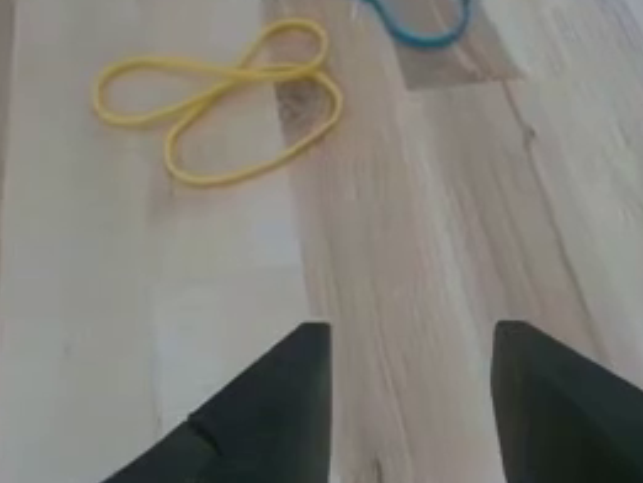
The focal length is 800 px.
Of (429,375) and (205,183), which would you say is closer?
(429,375)

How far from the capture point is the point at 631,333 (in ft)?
0.725

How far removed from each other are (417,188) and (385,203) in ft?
0.037

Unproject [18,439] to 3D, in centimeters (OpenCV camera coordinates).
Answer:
(-7.8, 5.1, 20.8)

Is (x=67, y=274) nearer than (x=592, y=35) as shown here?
Yes

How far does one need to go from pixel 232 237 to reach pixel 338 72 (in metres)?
0.072

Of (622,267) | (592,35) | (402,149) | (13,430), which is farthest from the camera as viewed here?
(592,35)

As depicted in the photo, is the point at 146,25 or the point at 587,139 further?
the point at 146,25

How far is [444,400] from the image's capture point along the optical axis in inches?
8.36

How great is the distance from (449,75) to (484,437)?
0.123 meters

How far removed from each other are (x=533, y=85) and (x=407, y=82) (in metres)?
0.043

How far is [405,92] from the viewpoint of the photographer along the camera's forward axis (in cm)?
26.5

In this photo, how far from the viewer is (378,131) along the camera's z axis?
0.257 metres

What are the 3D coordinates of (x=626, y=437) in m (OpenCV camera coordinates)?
(0.027, 0.018, 0.071)

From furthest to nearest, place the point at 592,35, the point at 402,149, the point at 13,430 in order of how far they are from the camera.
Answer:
the point at 592,35 → the point at 402,149 → the point at 13,430

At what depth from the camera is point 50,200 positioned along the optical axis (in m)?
0.245

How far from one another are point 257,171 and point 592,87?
0.117m

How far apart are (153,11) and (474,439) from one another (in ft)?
0.603

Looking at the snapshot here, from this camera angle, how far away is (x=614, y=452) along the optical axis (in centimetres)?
7.0

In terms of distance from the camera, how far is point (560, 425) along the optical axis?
8.1cm

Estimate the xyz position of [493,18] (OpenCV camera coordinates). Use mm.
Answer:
(62, -80, 282)

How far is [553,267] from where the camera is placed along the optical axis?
0.231m

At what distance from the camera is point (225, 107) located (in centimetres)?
26.2
